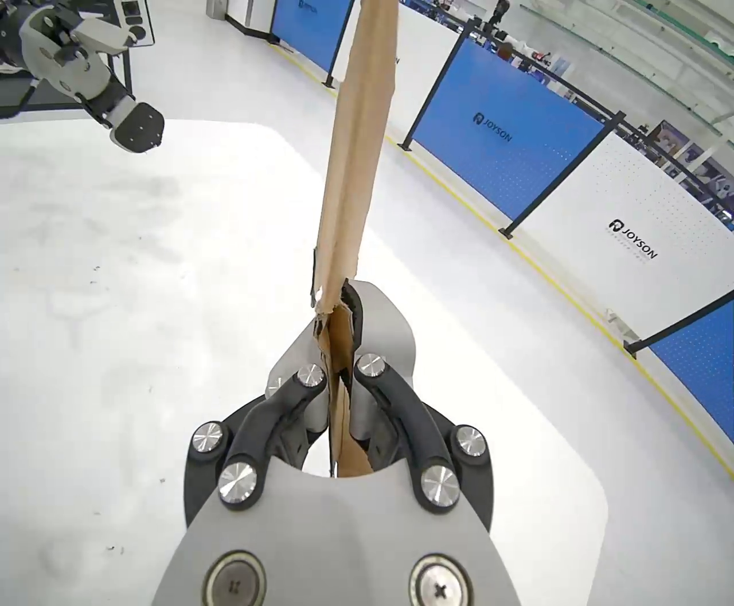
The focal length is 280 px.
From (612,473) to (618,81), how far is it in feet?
11.824

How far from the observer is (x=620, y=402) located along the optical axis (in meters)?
1.592

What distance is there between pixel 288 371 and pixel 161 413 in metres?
0.236

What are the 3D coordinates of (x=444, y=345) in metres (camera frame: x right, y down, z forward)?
(0.154, 0.077, 0.428)

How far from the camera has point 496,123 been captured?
84.37 inches

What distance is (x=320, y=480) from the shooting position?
0.199 ft

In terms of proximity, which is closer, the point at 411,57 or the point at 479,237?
the point at 479,237

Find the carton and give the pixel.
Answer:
(355, 143)

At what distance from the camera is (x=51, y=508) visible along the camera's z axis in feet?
0.620

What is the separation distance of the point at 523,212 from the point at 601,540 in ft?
8.305

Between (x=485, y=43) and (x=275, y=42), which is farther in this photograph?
(x=275, y=42)

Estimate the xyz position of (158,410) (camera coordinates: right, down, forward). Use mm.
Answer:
(-173, 105, 255)

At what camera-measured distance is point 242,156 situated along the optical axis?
1.784ft

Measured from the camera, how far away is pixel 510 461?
1.135ft

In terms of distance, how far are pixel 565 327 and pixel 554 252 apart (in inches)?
28.80

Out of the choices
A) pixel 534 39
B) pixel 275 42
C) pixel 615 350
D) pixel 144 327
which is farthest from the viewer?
pixel 275 42

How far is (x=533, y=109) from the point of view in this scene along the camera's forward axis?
1932 millimetres

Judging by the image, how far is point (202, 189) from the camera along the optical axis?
0.449m
